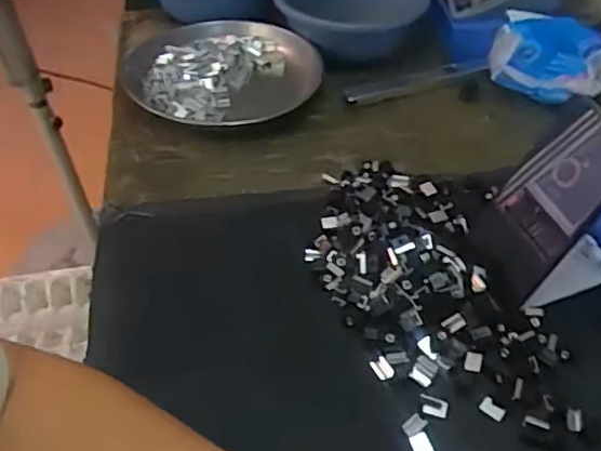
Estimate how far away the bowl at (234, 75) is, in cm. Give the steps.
Opposite edges: (122, 80), (324, 68)
Real span ≈ 23.9 cm
Apparent span = √((324 - 122)² + (80 - 68)²) = 202 px
Focal length ≈ 640 px
Depth = focal length × real span / apparent span = 640 × 23.9 / 202 = 75.7 cm
